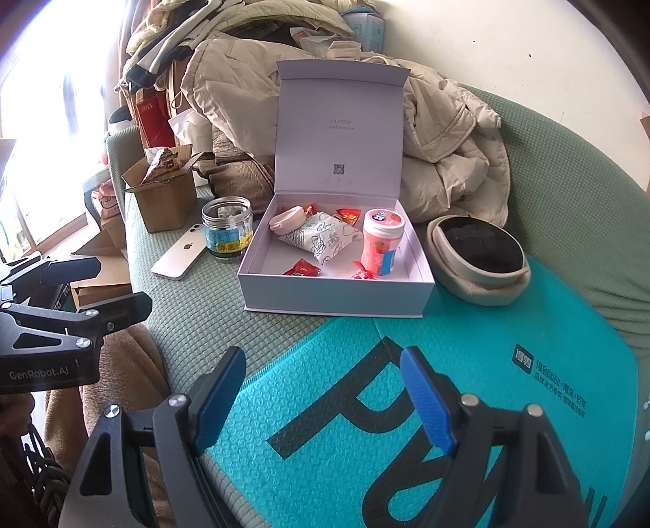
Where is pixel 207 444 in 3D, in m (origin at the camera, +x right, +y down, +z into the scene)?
(-0.037, 0.054, 0.061)

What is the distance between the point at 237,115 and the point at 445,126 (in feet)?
1.375

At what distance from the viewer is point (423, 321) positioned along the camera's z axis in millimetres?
295

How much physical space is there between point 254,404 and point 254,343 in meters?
0.074

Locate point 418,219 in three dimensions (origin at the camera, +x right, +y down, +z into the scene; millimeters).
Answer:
(184, -115, 449)

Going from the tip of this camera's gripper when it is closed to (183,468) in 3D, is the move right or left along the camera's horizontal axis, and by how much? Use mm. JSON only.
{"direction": "left", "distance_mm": 36}

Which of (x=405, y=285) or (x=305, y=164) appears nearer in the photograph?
(x=405, y=285)

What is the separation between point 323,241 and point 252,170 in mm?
240

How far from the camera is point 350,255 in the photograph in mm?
378

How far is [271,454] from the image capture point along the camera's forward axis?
17.8 centimetres

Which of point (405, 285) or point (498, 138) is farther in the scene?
point (498, 138)

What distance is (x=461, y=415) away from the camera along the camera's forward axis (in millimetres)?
64

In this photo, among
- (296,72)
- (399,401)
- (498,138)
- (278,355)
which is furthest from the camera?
(498,138)

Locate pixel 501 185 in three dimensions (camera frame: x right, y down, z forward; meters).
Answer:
(0.404, -0.213, 0.432)

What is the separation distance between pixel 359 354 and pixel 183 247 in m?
0.335

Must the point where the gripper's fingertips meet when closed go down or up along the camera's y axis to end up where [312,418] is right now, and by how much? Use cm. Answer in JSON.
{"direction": "down", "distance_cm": 9.4}

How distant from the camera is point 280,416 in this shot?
206 mm

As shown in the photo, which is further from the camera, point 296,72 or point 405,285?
point 296,72

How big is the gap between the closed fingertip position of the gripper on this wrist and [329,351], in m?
0.140

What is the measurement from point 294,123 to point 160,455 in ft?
1.507

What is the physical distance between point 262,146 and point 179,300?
290 mm

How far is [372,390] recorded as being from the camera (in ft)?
0.757

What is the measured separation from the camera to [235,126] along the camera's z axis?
1.140 ft

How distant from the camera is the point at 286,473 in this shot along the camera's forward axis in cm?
16.5

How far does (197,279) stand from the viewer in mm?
338

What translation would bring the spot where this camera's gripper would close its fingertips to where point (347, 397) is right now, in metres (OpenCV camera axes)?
(0.023, 0.079, 0.096)

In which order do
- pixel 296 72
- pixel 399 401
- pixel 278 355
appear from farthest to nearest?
pixel 296 72
pixel 278 355
pixel 399 401
